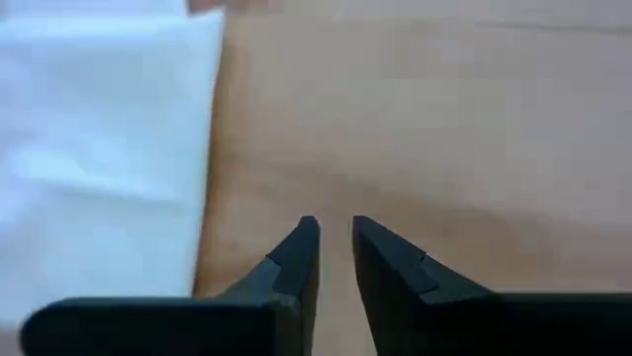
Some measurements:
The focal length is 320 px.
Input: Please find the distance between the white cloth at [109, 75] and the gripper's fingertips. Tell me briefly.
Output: Something like 21.8 cm.
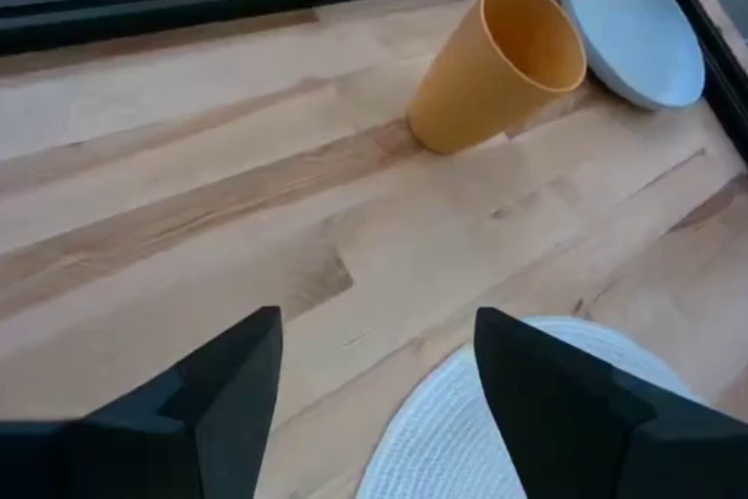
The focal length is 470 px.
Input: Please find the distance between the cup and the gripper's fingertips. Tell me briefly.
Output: Something like 21.2 cm.
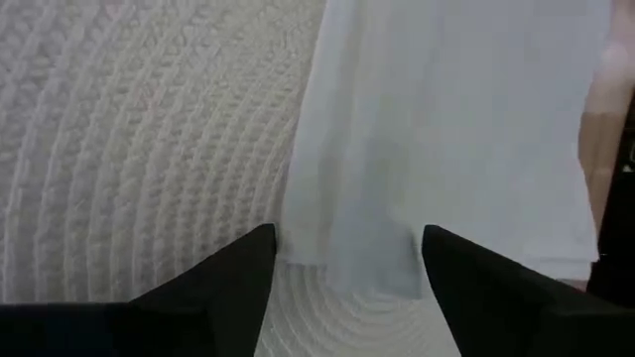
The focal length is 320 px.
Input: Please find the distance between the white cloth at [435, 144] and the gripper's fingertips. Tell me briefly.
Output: Something like 6.6 cm.
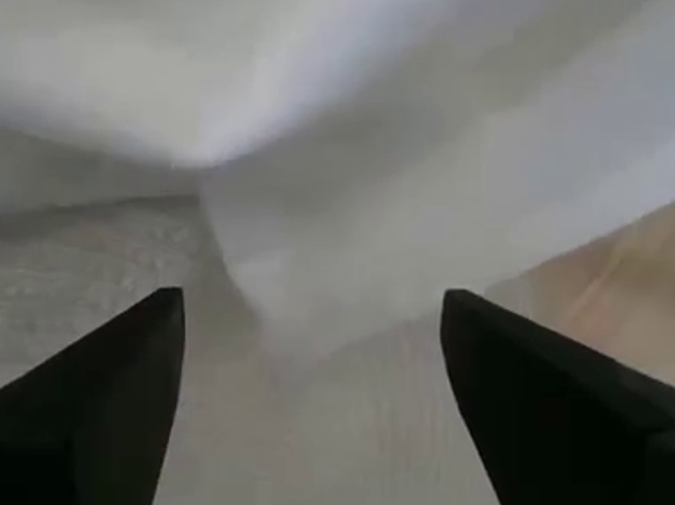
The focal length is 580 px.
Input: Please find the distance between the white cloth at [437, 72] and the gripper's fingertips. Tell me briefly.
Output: Something like 8.5 cm.
